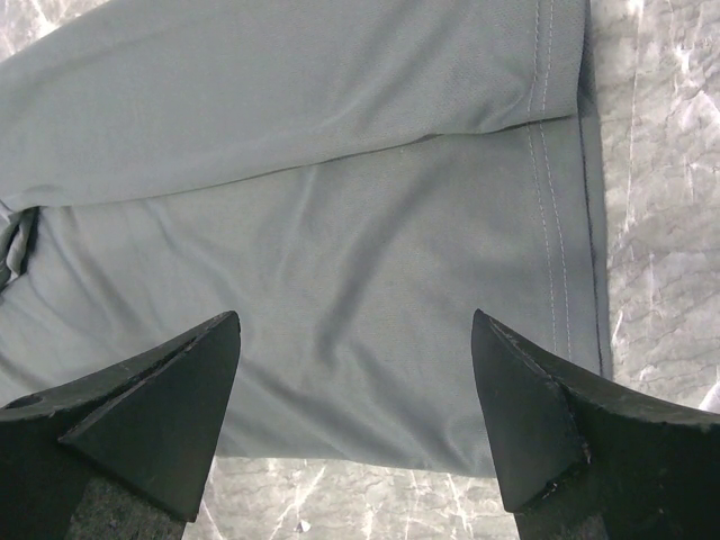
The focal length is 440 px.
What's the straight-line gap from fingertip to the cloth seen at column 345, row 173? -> 0.113 meters.
